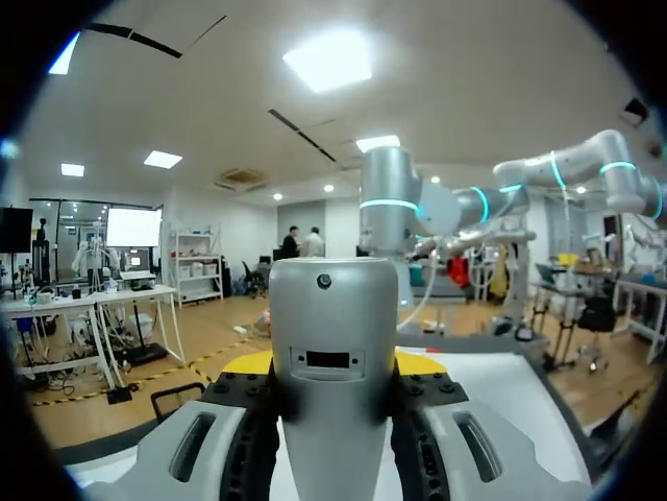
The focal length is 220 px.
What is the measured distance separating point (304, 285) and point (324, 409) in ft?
0.159

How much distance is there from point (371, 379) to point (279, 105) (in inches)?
102.31

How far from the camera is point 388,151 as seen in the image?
334mm

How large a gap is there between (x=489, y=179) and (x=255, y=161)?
4475 millimetres

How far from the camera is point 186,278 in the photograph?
12.085 feet

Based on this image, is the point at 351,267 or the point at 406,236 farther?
the point at 406,236

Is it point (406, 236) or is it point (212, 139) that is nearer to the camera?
point (406, 236)

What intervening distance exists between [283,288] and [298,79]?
2.250 m

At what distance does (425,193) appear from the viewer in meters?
0.368

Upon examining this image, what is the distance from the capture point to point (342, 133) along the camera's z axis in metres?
2.608

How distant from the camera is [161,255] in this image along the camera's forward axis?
371.7cm

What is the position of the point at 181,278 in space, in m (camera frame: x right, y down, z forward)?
(-3.133, 0.399, 3.602)

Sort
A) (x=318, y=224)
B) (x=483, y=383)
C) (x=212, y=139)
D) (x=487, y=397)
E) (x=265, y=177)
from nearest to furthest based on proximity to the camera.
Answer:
(x=487, y=397) → (x=483, y=383) → (x=212, y=139) → (x=265, y=177) → (x=318, y=224)

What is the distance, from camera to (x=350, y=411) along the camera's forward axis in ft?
0.227

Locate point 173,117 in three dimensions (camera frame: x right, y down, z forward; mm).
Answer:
(-1920, -1638, 1621)

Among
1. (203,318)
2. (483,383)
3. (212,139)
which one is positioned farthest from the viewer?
(203,318)

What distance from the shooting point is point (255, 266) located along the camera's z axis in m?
5.615

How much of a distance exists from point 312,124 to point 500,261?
3.942 m

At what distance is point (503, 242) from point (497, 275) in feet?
8.512

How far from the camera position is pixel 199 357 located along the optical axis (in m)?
1.757

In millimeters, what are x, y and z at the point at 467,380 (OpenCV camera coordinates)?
(273, 259, 357)

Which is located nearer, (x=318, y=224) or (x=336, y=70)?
(x=336, y=70)

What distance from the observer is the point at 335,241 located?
555.8 centimetres
